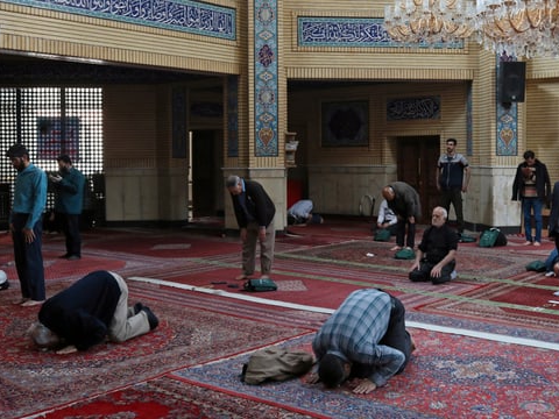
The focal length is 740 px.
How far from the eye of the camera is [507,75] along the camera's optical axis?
9.81m

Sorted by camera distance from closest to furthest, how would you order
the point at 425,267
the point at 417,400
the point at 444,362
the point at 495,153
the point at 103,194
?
the point at 417,400, the point at 444,362, the point at 425,267, the point at 495,153, the point at 103,194

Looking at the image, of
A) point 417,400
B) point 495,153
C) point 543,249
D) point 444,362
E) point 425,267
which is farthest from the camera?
point 495,153

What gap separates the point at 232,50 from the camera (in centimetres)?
992

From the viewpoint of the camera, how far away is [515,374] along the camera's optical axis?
147 inches

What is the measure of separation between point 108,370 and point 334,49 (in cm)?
728

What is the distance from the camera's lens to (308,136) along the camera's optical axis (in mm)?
13529

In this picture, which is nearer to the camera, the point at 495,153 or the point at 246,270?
the point at 246,270

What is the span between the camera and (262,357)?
148 inches

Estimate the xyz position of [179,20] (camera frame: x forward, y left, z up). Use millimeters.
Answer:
(9227, 1228, 2339)

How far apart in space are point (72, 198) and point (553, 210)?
5153 millimetres

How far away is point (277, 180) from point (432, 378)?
664 cm

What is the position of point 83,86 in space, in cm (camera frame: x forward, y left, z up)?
(1192, 311, 195)

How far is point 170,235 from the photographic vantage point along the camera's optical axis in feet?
35.7

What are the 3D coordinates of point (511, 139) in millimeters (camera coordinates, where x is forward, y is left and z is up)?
(10165, -3225, 979)

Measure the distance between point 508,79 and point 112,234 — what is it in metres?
6.06

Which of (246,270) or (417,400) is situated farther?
(246,270)

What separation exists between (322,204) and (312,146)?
107cm

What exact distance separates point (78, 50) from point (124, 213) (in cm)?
447

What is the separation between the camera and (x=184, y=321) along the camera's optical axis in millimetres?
5064

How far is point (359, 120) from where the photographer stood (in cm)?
1269

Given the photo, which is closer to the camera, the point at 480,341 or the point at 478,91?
the point at 480,341

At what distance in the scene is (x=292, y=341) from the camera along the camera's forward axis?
450 cm
